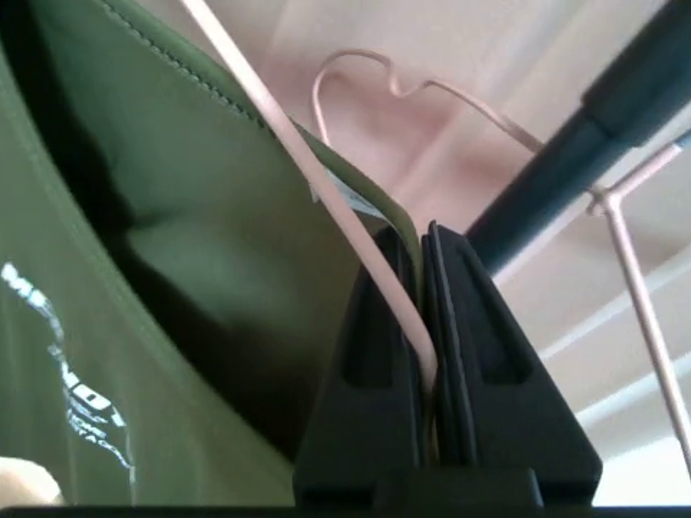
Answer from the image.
Prompt: Estimate the camera's range to point (508, 144).
a: 19 centimeters b: 40 centimeters c: 181 centimeters d: 85 centimeters
Response: b

Prompt: I want the one farther from the camera, point (382, 150) or point (638, 232).
a: point (382, 150) b: point (638, 232)
Response: b

Prompt: Let me know the depth of point (552, 69).
a: 68 centimeters b: 34 centimeters
Response: b

Prompt: Distance from camera to point (343, 125): does it exceed 62 centimeters?
a: Yes b: No
Response: b

Prompt: Checking: how far is point (408, 199) from point (382, 150)?
a: 3 centimeters b: 6 centimeters
Response: b

Prompt: Any idea how far point (552, 69) is from point (508, 144)?
a: 7 centimeters b: 4 centimeters c: 1 centimeter d: 2 centimeters
Response: a

Prompt: Based on this photo, what's the distance between point (638, 232) and point (400, 164)?
a: 31 centimeters b: 54 centimeters
Response: a

Prompt: depth from camera for point (408, 199)
a: 23 centimeters b: 44 centimeters c: 12 centimeters
Response: b

